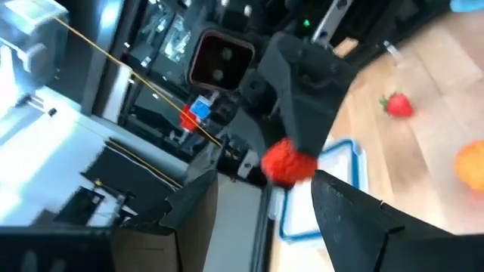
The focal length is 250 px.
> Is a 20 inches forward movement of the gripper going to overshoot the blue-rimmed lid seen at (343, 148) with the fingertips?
Yep
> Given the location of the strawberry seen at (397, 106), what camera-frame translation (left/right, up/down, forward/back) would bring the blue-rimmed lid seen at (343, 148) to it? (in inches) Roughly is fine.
2 inches right, 3 inches up, 3 inches back
